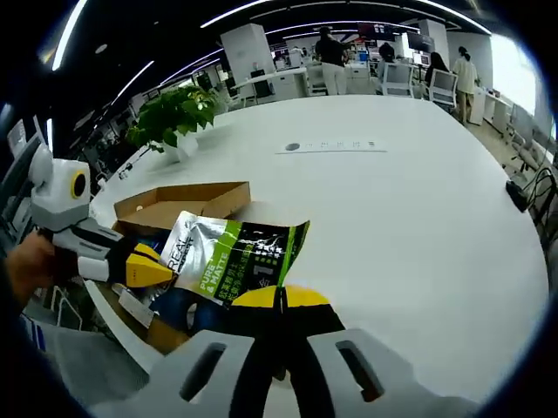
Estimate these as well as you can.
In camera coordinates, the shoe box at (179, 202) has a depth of 395 mm.
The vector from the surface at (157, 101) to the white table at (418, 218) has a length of 755 mm.
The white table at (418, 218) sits 239 mm from the camera.
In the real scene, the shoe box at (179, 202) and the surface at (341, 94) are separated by 2669 mm, point to point.
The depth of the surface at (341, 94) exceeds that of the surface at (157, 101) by 1770 mm.
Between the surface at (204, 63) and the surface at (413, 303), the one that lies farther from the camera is the surface at (204, 63).
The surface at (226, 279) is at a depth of 139 mm.
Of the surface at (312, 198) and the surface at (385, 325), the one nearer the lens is the surface at (385, 325).
